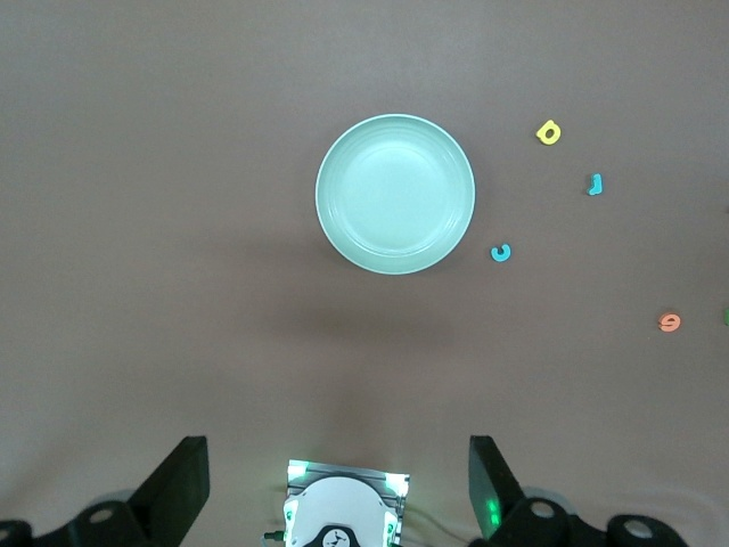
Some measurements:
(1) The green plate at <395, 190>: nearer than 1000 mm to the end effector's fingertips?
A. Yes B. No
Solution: A
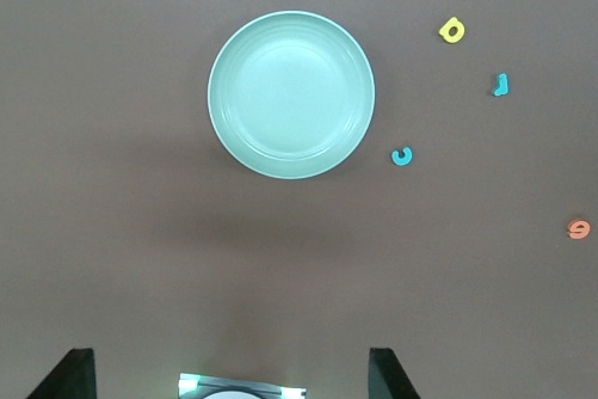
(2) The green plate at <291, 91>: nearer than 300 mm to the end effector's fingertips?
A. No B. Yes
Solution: A
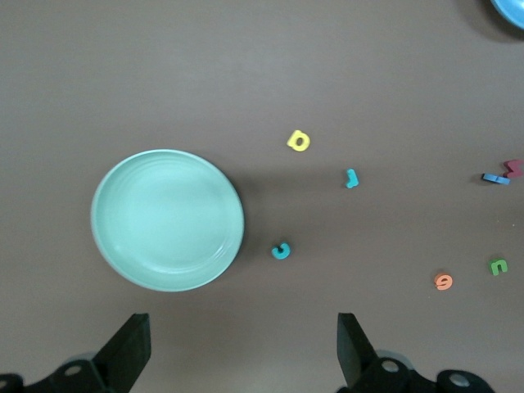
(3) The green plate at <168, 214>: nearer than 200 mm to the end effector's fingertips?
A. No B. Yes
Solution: A
